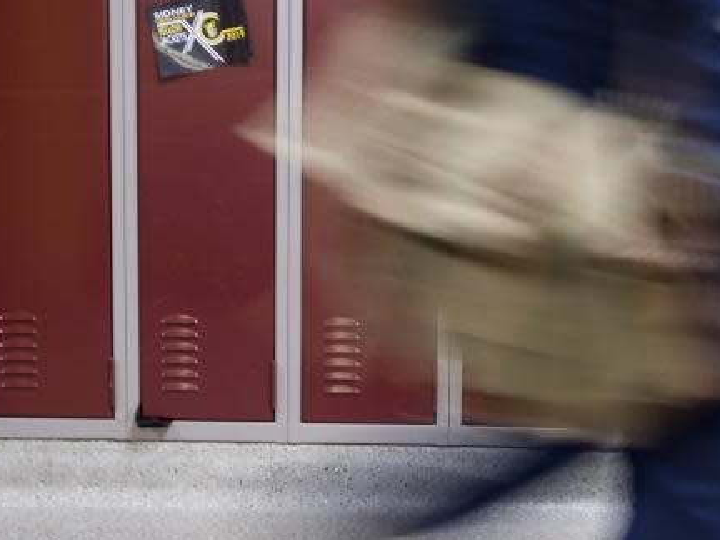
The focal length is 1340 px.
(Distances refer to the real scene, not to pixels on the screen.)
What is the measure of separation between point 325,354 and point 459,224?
7.12 feet

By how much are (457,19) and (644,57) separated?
0.20 m

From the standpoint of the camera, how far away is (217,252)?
3.47m

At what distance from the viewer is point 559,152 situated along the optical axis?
4.35 feet

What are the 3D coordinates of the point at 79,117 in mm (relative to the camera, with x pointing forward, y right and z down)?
(3462, -707, -383)

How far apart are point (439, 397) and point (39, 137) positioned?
121 cm

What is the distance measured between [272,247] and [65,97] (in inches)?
25.1

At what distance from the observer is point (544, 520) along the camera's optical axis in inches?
124

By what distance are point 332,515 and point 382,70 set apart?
195cm

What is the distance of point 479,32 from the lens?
1.38 m

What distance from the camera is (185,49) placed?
342cm

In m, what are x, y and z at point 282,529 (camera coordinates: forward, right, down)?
(3.12, -0.18, 0.61)

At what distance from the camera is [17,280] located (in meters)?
3.50

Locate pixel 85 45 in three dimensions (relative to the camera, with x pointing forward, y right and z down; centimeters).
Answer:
(344, -68, -56)

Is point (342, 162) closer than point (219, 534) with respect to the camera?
Yes

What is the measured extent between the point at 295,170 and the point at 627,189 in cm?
213

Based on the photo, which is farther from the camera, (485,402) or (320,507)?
(320,507)

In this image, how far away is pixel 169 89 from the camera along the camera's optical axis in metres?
3.44

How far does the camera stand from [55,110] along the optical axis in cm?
346

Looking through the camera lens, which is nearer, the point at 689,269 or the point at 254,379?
the point at 689,269

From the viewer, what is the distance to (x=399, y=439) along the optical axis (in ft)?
11.4
